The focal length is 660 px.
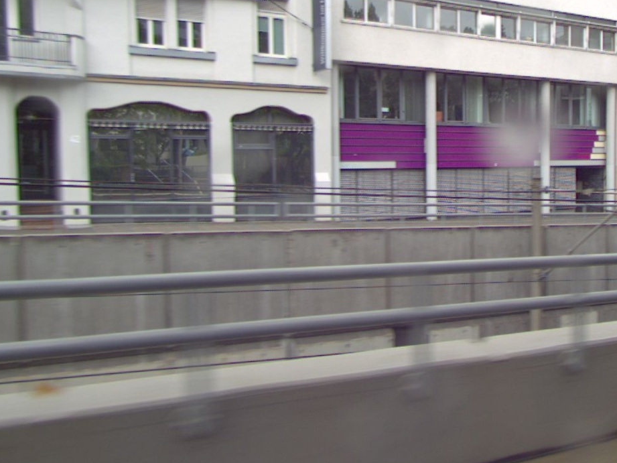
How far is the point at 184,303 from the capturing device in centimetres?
1088

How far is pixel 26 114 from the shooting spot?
22.5 m

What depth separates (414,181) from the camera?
26780 millimetres

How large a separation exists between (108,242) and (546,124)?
24217mm

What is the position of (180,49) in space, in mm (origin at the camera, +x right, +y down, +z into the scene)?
(-3987, -5549, 21503)

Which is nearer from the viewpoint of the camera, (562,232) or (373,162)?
(562,232)

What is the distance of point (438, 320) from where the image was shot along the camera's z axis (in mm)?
12849

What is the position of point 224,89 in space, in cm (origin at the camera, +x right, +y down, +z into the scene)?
(-269, -453, 2223)

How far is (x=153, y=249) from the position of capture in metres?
10.7

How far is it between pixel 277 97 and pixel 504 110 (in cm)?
1701

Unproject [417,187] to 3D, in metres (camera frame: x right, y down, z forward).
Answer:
(4.57, -1.74, 26.95)

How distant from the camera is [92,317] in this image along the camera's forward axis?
10346 mm

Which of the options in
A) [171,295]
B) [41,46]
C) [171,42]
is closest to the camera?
[171,295]

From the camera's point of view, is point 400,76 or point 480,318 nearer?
point 480,318

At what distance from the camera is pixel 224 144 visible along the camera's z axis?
73.4 ft

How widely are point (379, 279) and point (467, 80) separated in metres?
18.6

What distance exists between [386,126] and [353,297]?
14897 mm

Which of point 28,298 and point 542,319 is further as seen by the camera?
point 542,319

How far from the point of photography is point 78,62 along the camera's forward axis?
2015cm

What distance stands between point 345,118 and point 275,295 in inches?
577

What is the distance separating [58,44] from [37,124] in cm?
351

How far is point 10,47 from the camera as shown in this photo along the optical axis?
64.3 feet

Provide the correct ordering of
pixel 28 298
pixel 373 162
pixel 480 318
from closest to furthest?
pixel 28 298
pixel 480 318
pixel 373 162
